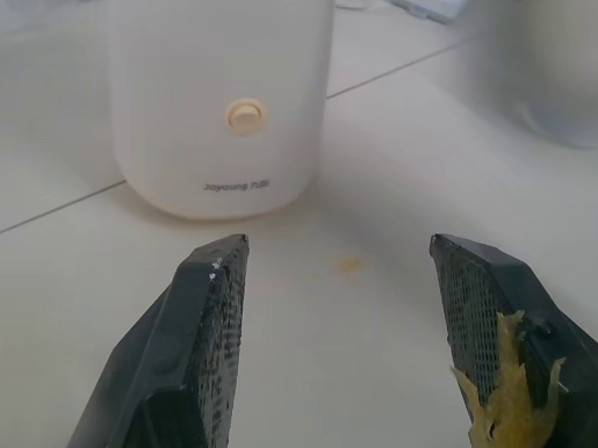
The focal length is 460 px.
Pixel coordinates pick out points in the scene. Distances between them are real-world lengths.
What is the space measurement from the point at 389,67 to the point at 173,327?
440 millimetres

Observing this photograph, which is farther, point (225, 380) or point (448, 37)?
point (448, 37)

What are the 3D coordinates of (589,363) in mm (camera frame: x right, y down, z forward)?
(39, 19, 62)

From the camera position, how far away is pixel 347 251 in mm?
284

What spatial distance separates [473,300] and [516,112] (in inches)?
16.76

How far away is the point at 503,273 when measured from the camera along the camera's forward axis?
76 mm

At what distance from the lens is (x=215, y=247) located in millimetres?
90

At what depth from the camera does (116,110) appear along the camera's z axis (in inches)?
10.70

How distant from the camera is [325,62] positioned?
0.857 feet

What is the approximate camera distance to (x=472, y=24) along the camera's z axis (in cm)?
57.4

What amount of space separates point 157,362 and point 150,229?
0.735 ft

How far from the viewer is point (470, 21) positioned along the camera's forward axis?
581 millimetres

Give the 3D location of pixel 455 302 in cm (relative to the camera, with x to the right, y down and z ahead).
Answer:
(3.1, 1.5, 9.0)

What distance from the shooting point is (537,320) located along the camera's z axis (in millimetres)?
67

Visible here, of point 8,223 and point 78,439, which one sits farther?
point 8,223

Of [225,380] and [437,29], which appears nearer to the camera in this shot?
[225,380]

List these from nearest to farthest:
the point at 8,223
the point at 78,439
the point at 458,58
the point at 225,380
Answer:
the point at 78,439 < the point at 225,380 < the point at 8,223 < the point at 458,58

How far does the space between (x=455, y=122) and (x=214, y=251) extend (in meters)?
0.373

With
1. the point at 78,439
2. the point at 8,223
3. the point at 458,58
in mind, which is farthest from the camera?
the point at 458,58

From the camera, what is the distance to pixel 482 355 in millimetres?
77

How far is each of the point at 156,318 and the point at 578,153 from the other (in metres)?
0.455

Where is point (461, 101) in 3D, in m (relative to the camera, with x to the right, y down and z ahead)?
(0.156, -0.118, 0.439)

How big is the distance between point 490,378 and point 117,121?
263mm
